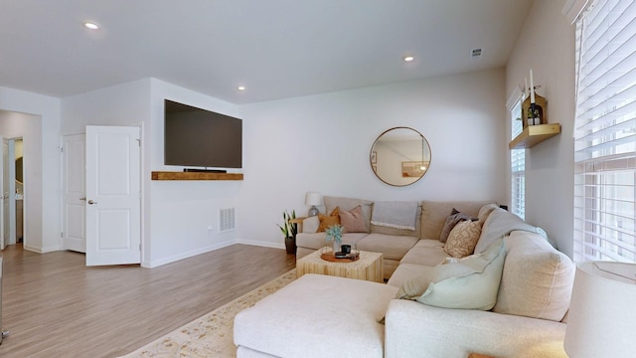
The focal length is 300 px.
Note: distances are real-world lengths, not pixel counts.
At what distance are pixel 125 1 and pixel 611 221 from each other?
10.8 ft

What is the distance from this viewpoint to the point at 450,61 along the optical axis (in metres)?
3.60

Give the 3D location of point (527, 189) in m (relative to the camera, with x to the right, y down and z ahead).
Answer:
(1.80, 0.09, 2.61)

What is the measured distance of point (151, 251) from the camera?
4.09m

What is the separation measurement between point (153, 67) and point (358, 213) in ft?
10.5

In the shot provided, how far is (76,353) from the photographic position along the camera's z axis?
211 centimetres

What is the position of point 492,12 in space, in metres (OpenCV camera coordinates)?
(1.47, -1.40, 2.55)

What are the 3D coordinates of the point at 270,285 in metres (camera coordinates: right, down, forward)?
(-0.52, 1.18, 3.36)

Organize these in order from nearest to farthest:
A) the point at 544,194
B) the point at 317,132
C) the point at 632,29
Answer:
the point at 632,29 → the point at 544,194 → the point at 317,132

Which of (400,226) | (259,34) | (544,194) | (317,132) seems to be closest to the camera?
(544,194)

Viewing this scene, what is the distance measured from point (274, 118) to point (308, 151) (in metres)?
0.89

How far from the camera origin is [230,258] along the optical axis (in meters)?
4.58

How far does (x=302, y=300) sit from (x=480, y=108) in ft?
11.5

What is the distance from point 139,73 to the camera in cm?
390

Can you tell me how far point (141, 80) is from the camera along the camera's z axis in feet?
13.6

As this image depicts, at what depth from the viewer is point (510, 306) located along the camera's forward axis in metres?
1.33

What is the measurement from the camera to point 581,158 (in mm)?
1483

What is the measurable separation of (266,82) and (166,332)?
3255 millimetres

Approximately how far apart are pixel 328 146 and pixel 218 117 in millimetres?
1887

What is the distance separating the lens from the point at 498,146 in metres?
3.90

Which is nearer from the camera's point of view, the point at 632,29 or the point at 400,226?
the point at 632,29

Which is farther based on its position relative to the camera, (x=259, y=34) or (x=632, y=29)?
(x=259, y=34)
